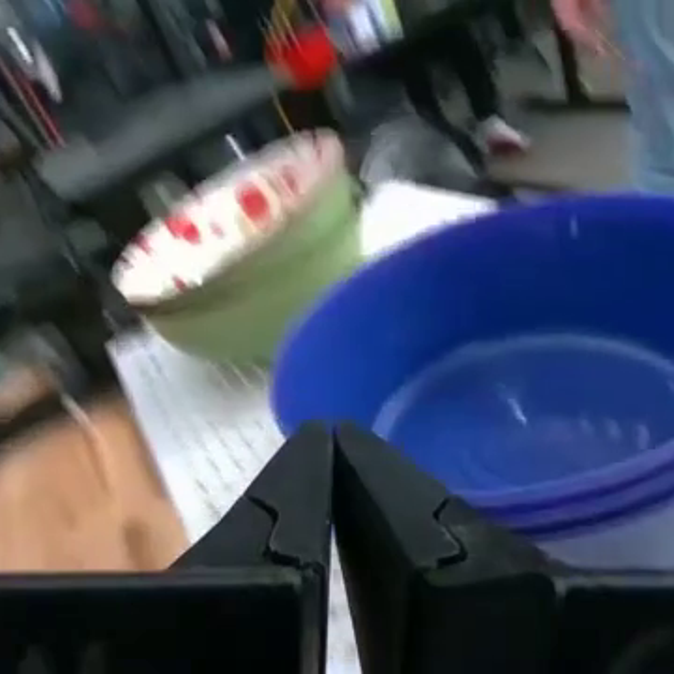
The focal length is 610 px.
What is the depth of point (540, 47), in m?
3.314
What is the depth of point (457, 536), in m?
0.064
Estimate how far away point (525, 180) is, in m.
2.485
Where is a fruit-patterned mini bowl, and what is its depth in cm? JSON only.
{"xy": [225, 233], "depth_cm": 32.3}
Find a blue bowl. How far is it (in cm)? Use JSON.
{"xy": [558, 343], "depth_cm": 18.8}
